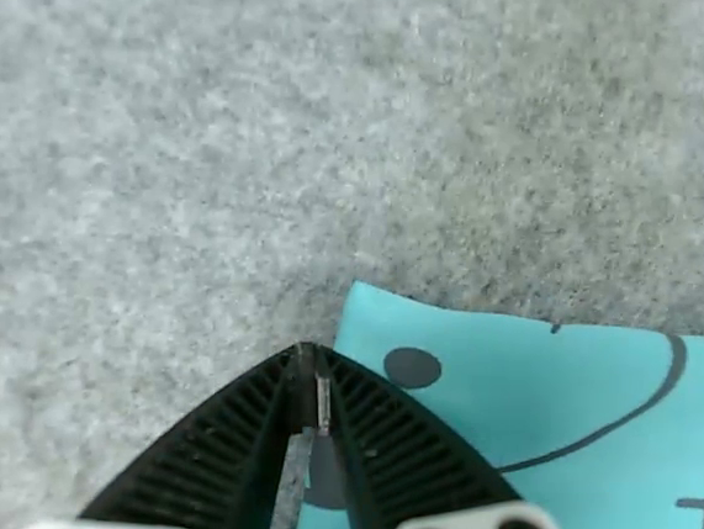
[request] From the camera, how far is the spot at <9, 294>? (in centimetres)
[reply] 11.2 cm
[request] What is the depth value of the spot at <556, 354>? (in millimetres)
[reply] 127 mm
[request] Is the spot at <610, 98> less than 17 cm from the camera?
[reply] yes
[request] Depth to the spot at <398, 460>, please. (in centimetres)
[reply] 9.0 cm
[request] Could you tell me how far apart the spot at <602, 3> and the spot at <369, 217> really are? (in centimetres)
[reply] 6.8 cm
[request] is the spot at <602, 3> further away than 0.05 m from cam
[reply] yes
